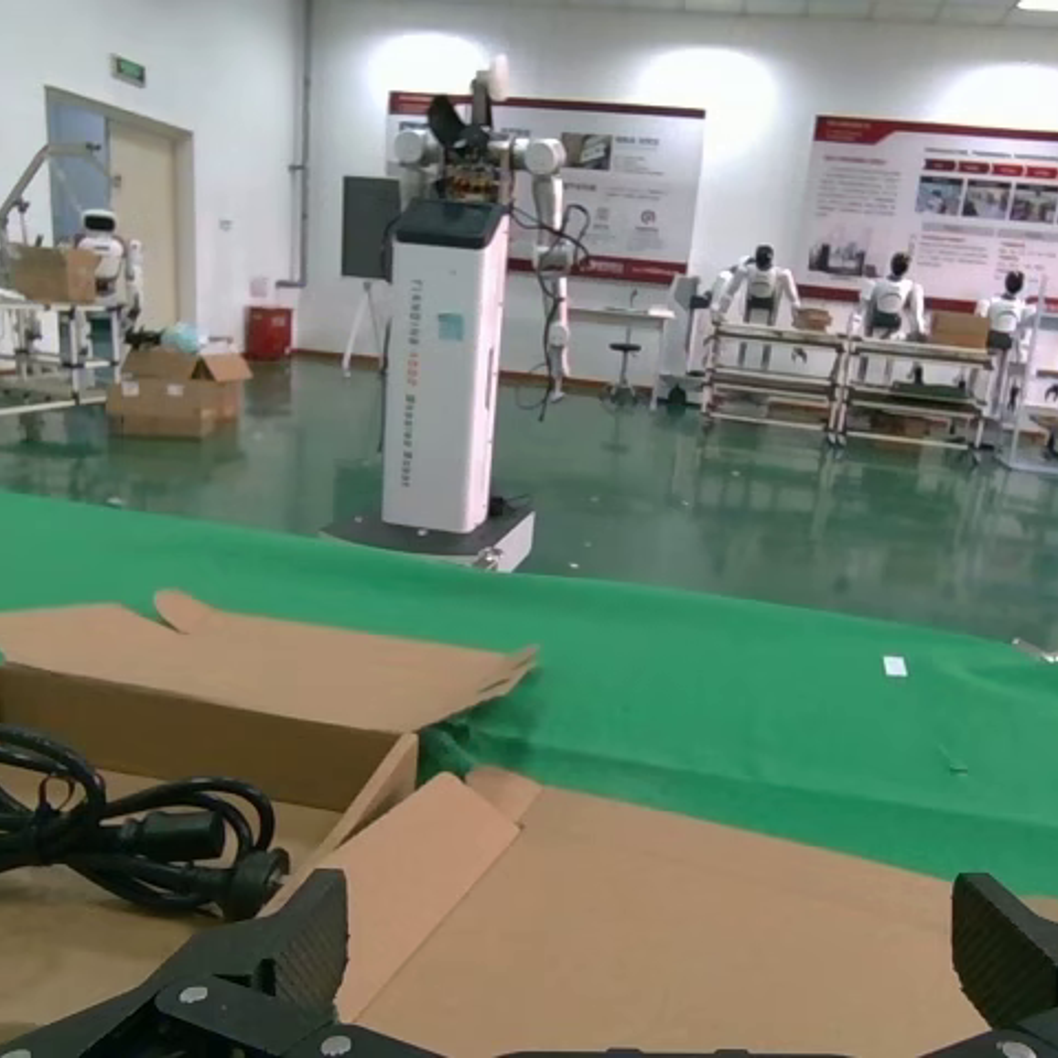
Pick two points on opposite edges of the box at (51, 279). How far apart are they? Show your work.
Actual size ~ 30.1 cm
Edge pixels: (50, 303), (53, 248)
Size in the image = sqrt((53 - 50)**2 + (303 - 248)**2) = 55 px
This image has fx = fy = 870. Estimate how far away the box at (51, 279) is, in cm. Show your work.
Distance = focal length * actual size / size in the image = 870 * 30.1 / 55 = 476.1 cm
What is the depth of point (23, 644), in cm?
52.3
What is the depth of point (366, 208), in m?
6.47
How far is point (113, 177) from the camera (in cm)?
566.1
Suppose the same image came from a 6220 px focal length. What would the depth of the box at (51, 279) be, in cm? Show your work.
Distance = focal length * actual size / size in the image = 6220 * 30.1 / 55 = 3404.0 cm
